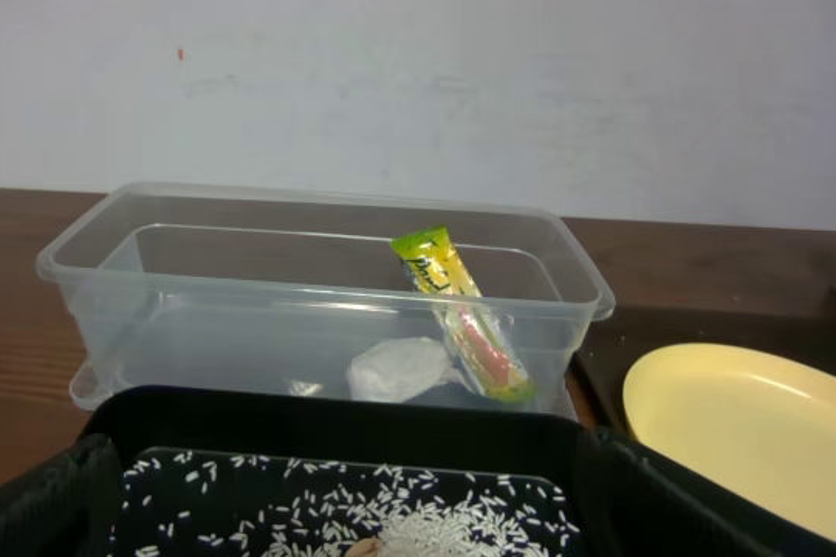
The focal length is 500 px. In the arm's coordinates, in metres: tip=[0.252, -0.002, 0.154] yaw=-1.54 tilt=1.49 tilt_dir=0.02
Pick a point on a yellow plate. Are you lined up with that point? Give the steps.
Yellow plate: at (731, 407)
Going straight down, the gripper lands: below the picture
Gap right in the picture ≈ 0.271 m
Gap up in the picture ≈ 0.177 m
Picture right, in the arm's axes = (cos(yaw), sin(yaw)) = (cos(-1.54), sin(-1.54)) = (0.031, -1.000)
Picture up, in the arm's axes = (-sin(yaw), cos(yaw)) = (1.000, 0.031)
Move = gap right × picture right + gap up × picture up = 0.271 × (0.031, -1.000) + 0.177 × (1.000, 0.031) = (0.185, -0.266) m
Goal = tip + move = (0.252, -0.002) + (0.185, -0.266) = (0.437, -0.268) m
Distance to move = √(0.185² + (-0.266)²) = 0.324 m
Lined up (within 0.02 m)? 0.324 ≥ 0.02, so no
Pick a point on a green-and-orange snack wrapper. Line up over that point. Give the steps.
Green-and-orange snack wrapper: at (424, 248)
Going straight down, the gripper lands: below the picture
Gap right in the picture ≈ 0.060 m
Gap up in the picture ≈ 0.239 m
Picture right, in the arm's axes = (cos(yaw), sin(yaw)) = (cos(-1.54), sin(-1.54)) = (0.031, -1.000)
Picture up, in the arm's axes = (-sin(yaw), cos(yaw)) = (1.000, 0.031)
Move = gap right × picture right + gap up × picture up = 0.060 × (0.031, -1.000) + 0.239 × (1.000, 0.031) = (0.241, -0.053) m
Goal = tip + move = (0.252, -0.002) + (0.241, -0.053) = (0.493, -0.055) m
Distance to move = √(0.241² + (-0.053)²) = 0.247 m
Already lined up (within 0.02 m)? 0.247 ≥ 0.02, so no
